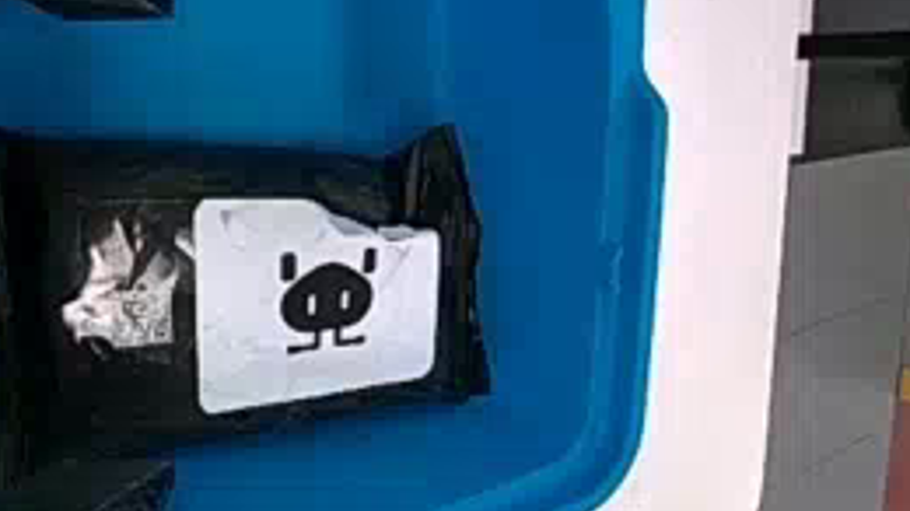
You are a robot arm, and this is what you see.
The camera sees the white label near 313,285 at a depth of 20 cm.
The estimated width of the white label near 313,285 is 7 cm.
The black packet lies at roughly 17 cm from the camera.
